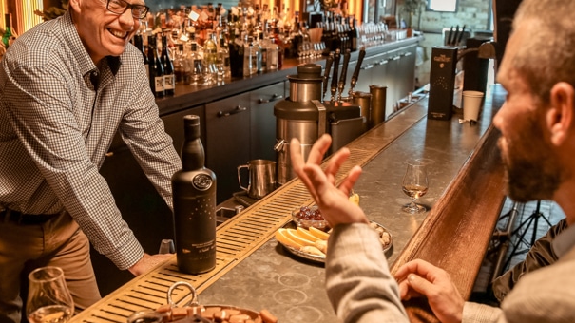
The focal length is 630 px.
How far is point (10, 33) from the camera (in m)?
3.572
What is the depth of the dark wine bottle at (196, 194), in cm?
153.6
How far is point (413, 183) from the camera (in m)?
2.094
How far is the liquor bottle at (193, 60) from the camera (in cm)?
449.2
